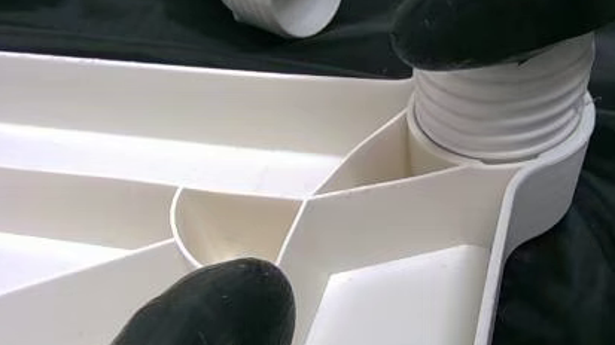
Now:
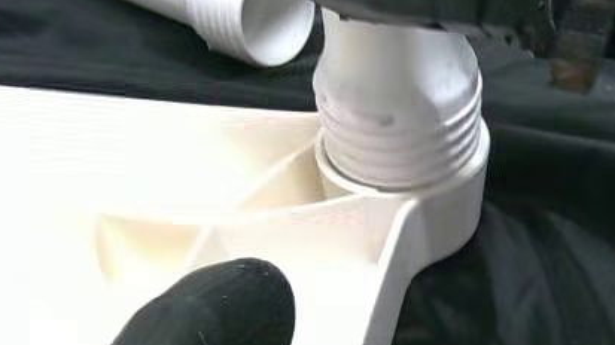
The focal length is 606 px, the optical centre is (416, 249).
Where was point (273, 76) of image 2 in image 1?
[306, 48]
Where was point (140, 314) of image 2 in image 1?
on the gripper
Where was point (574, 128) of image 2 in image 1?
out of view
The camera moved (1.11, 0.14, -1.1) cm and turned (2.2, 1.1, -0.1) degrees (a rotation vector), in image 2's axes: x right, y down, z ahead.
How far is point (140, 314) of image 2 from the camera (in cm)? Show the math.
Match in image 1: it moves with the camera, so can't triangulate
Depth ≈ 7.6 cm
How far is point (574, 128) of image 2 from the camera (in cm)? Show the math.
Match in image 1: out of view, so can't triangulate
Depth ≈ 23.0 cm
